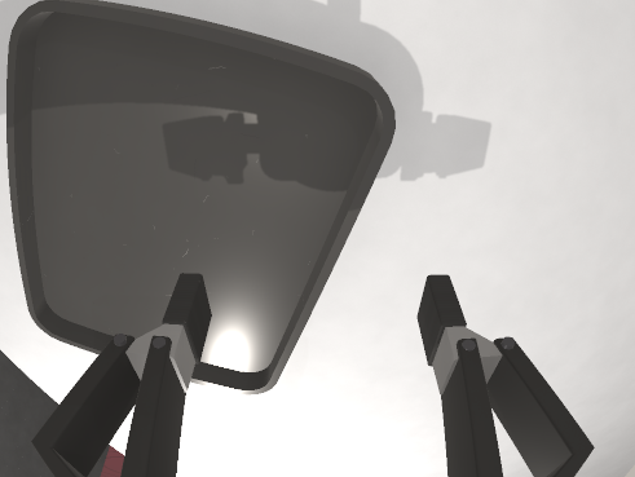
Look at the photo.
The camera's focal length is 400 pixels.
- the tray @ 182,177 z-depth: 237 mm
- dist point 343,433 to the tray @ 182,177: 340 mm
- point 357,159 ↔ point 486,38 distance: 106 mm
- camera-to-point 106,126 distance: 214 mm
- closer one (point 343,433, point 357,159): point 357,159
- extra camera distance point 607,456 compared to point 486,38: 389 mm
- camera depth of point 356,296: 298 mm
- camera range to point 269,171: 236 mm
